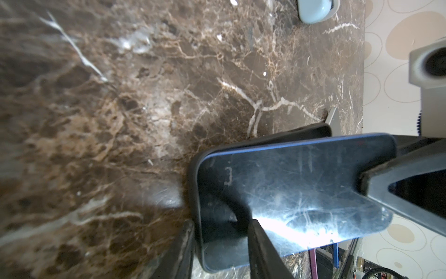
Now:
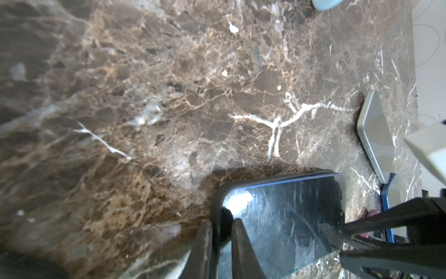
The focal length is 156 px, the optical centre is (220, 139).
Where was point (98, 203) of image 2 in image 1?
[54, 117]
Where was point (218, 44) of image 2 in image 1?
[217, 7]
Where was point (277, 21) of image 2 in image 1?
[270, 14]
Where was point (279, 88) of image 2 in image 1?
[264, 74]
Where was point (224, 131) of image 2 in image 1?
[211, 93]
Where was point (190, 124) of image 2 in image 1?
[179, 71]
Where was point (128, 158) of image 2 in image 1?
[103, 79]
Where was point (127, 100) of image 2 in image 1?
[114, 16]
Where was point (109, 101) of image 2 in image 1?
[93, 7]
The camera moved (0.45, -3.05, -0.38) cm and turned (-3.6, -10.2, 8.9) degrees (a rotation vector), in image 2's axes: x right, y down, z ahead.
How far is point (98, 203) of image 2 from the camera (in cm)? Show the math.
Match in image 1: (54, 117)
Lens distortion: small
With the camera's turn undone = (54, 117) rotated by (3.6, 10.2, -8.9) degrees = (102, 131)
Disparity in y = 131 - 203 = -72 px
Pixels from centre = 131 - 139 = -8 px
Depth = (focal length * move down - pixels from centre * move ahead) / disparity = (156 * (-3.05) - (-8) * (-0.38)) / (-72) = (-475.8 - 3.04) / (-72) = -478.84 / (-72) = 6.7 cm
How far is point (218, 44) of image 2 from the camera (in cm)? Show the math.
Match in image 1: (217, 7)
Lens distortion: small, but non-square pixels can throw off triangulation
Depth ~ 10.3 cm
